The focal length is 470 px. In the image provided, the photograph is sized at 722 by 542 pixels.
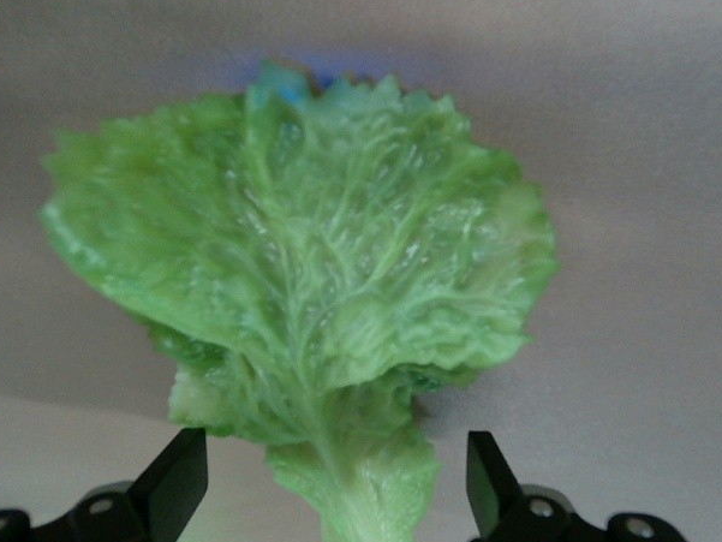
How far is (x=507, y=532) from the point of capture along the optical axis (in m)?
0.095

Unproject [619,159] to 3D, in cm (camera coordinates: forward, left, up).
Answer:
(10.4, -5.9, 2.5)

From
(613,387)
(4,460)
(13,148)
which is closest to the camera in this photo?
(13,148)

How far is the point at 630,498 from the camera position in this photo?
176 mm

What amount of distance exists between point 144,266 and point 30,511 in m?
0.199

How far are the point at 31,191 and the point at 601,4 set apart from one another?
14.1 cm

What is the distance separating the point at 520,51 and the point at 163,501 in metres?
0.137

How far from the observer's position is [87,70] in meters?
0.104

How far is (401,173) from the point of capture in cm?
9.9

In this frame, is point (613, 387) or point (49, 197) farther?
point (613, 387)

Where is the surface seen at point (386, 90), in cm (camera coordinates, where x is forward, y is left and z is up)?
(9.3, -0.5, 3.6)

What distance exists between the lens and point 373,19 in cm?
9.3

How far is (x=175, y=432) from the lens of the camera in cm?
17.7

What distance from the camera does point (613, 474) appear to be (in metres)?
0.168

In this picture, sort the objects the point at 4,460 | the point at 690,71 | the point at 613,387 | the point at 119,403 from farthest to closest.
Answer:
the point at 4,460
the point at 119,403
the point at 613,387
the point at 690,71

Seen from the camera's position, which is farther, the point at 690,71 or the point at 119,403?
the point at 119,403

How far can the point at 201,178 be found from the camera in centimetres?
10.1

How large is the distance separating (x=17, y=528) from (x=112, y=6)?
111 mm

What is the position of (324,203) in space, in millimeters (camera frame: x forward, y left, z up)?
(100, 8, 14)

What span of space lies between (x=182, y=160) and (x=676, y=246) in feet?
0.395

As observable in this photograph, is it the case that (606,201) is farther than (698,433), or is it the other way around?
(698,433)

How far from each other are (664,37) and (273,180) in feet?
0.273

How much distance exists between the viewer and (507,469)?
12.3cm
